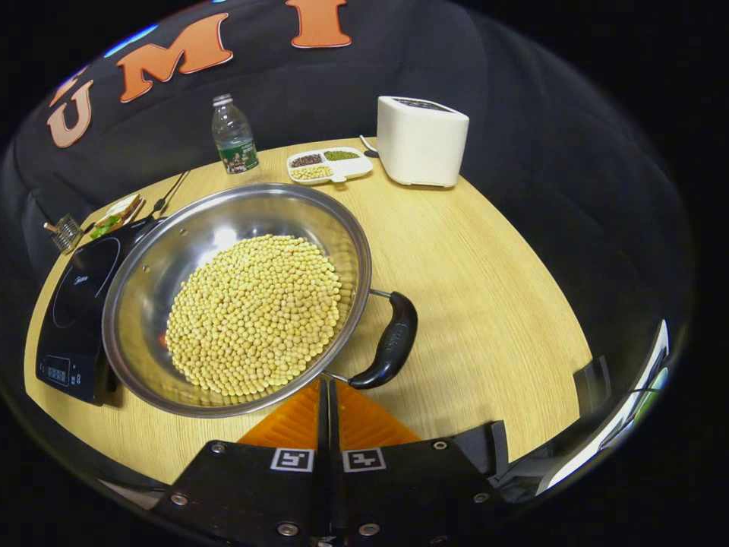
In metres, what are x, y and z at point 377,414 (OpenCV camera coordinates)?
(0.009, 0.076, 0.099)

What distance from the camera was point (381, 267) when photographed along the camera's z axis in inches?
10.61

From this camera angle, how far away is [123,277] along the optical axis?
0.527ft

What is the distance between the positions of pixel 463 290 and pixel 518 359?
0.344 feet

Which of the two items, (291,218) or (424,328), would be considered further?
(291,218)

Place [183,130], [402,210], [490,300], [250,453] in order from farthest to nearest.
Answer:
[183,130] > [402,210] > [490,300] > [250,453]

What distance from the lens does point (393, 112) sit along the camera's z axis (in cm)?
29.3

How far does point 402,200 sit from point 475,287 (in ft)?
0.628

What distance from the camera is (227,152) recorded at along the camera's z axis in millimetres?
291

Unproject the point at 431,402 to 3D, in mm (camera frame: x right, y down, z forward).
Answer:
(60, 119, 170)

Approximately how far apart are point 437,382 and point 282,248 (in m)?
0.216

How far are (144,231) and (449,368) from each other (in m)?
0.423

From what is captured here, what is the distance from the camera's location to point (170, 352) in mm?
169

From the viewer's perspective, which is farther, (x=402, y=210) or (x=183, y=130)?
(x=183, y=130)

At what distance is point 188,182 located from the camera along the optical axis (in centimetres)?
45.0

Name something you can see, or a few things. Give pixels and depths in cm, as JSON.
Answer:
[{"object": "divided tray", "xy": [328, 164], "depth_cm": 41.8}, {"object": "bottle", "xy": [235, 137], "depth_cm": 27.9}, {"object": "pot", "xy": [157, 266], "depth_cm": 20.3}, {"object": "white appliance", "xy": [421, 141], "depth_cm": 31.1}]

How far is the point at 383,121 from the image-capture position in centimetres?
37.6

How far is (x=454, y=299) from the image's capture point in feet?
0.791
